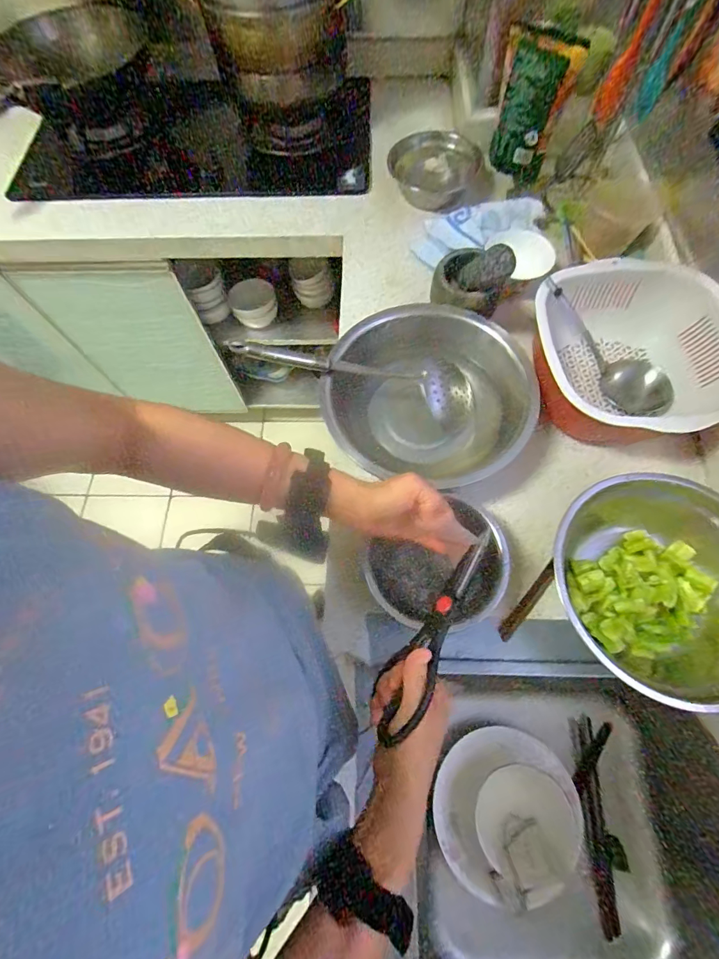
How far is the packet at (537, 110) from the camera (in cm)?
71.3
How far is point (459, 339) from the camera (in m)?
0.529
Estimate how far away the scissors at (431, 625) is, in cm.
37.0
